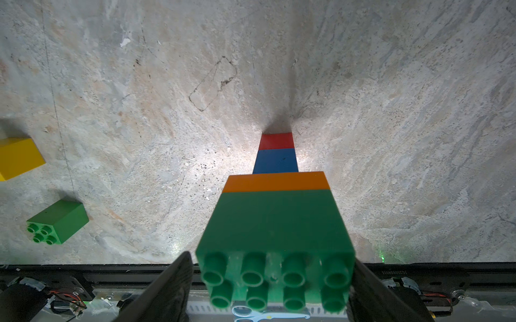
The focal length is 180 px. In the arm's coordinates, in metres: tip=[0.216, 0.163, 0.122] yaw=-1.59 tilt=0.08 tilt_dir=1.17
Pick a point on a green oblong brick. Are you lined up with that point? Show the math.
Green oblong brick: pixel (274, 223)
Where the gripper would land: (263, 262)
Offset right in the picture ≈ 0.004 m
Offset up in the picture ≈ 0.027 m
Picture right, in the arm's axes = (cos(yaw), sin(yaw)) = (cos(-1.59), sin(-1.59)) = (-0.019, -1.000)
Picture up, in the arm's axes = (-sin(yaw), cos(yaw)) = (1.000, -0.019)
Move = offset right × picture right + offset up × picture up = 0.004 × (-0.019, -1.000) + 0.027 × (1.000, -0.019) = (0.027, -0.005) m
Goal = tip + move = (0.216, 0.163) + (0.027, -0.005) = (0.243, 0.158) m
Distance to move = √(0.027² + (-0.005)²) = 0.027 m
Lined up (within 0.02 m)? 0.027 ≥ 0.02, so no
